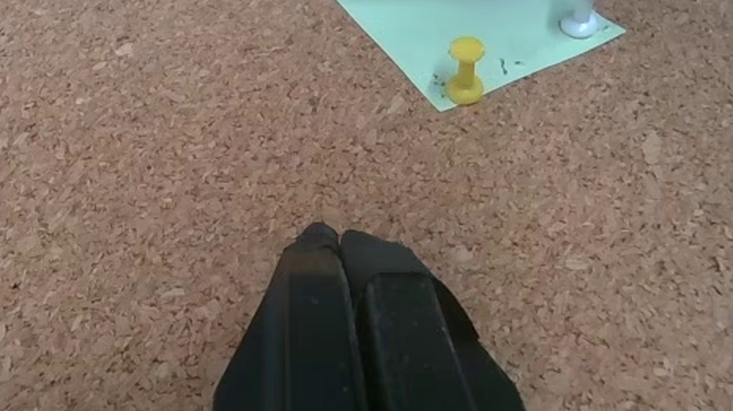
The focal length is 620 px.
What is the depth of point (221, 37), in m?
0.14
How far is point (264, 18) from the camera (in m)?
0.14
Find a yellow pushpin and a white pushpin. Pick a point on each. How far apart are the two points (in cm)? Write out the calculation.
Yellow pushpin: at (465, 90), depth ≈ 12.6 cm
White pushpin: at (580, 24), depth ≈ 13.7 cm
Gap across the image ≈ 3.4 cm
Depth gap = 13.7 - 12.6 = 1.1 cm
Distance = √(gap across the image² + depth gap²) = √(3.4² + 1.1²) = 3.6 cm
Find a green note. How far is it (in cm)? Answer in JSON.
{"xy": [413, 3], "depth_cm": 14.5}
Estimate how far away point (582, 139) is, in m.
0.12
